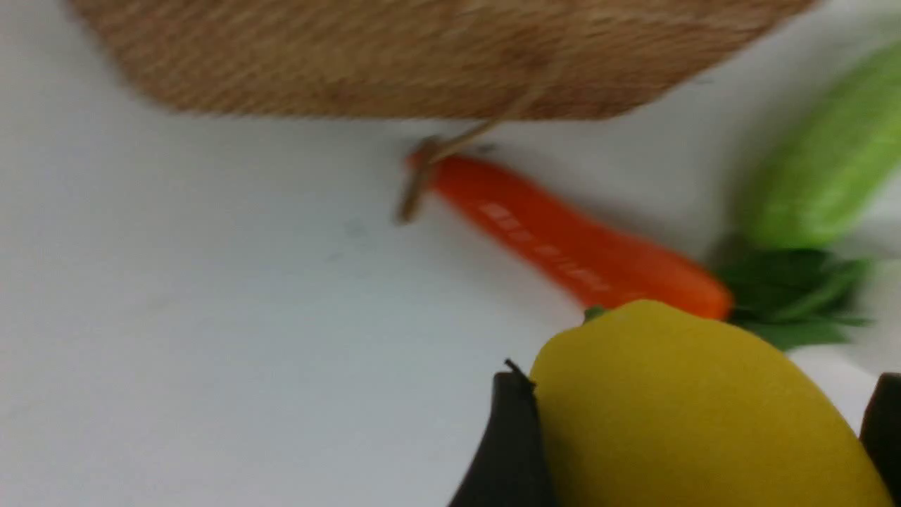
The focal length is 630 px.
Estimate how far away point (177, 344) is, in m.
0.234
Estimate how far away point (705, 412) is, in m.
0.096
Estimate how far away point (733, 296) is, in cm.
26.9
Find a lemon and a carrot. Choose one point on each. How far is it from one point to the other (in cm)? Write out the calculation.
Lemon: pixel (690, 421), depth ~ 9.5 cm
Carrot: pixel (611, 268), depth ~ 23.6 cm
Gap across the image ~ 3.1 cm
Depth gap = 23.6 - 9.5 = 14.1 cm
Total distance = sqrt(gap across the image**2 + depth gap**2) = sqrt(3.1**2 + 14.1**2) = 14.4 cm
